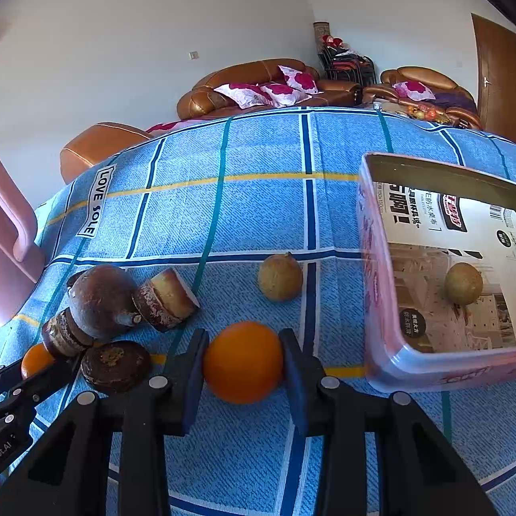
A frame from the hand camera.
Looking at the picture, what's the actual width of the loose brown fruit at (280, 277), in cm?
~2.6 cm.
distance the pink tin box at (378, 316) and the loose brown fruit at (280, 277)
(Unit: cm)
~5.8 cm.
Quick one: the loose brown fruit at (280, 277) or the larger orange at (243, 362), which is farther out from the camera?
The loose brown fruit.
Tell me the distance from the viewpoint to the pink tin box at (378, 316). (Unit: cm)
~9.1 cm.
